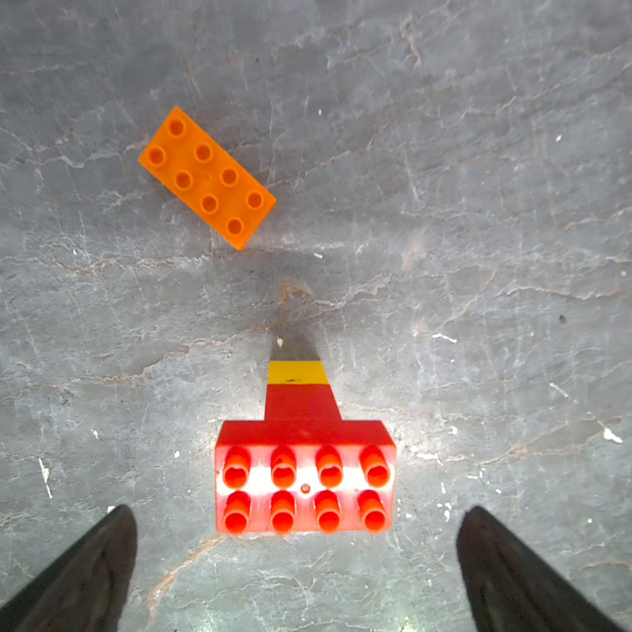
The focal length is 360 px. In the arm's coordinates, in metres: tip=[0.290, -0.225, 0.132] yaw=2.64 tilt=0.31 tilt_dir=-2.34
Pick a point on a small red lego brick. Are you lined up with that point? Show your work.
Small red lego brick: pixel (305, 467)
Spot straight below the gripper: (292, 454)
Offset right in the picture ≈ 0.005 m
Offset up in the picture ≈ -0.004 m
Picture right, in the arm's axes = (cos(yaw), sin(yaw)) = (cos(2.64), sin(2.64)) = (-0.877, 0.481)
Picture up, in the arm's axes = (-sin(yaw), cos(yaw)) = (-0.481, -0.877)
Move = offset right × picture right + offset up × picture up = 0.005 × (-0.877, 0.481) + (-0.004) × (-0.481, -0.877) = (-0.002, 0.006) m
New position = tip + move = (0.290, -0.225) + (-0.002, 0.006) = (0.288, -0.219) m
Distance to move = √((-0.002)² + 0.006²) = 0.006 m
Lined up (within 0.02 m)? 0.006 < 0.02, so yes
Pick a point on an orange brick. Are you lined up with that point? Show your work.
Orange brick: pixel (183, 158)
Spot straight below the gripper: (292, 454)
Offset right in the picture ≈ -0.048 m
Offset up in the picture ≈ 0.108 m
Picture right, in the arm's axes = (cos(yaw), sin(yaw)) = (cos(2.64), sin(2.64)) = (-0.877, 0.481)
Picture up, in the arm's axes = (-sin(yaw), cos(yaw)) = (-0.481, -0.877)
Move = offset right × picture right + offset up × picture up = -0.048 × (-0.877, 0.481) + 0.108 × (-0.481, -0.877) = (-0.010, -0.118) m
New position = tip + move = (0.290, -0.225) + (-0.010, -0.118) = (0.280, -0.343) m
Distance to move = √((-0.010)² + (-0.118)²) = 0.118 m
Lined up (within 0.02 m)? 0.118 ≥ 0.02, so no
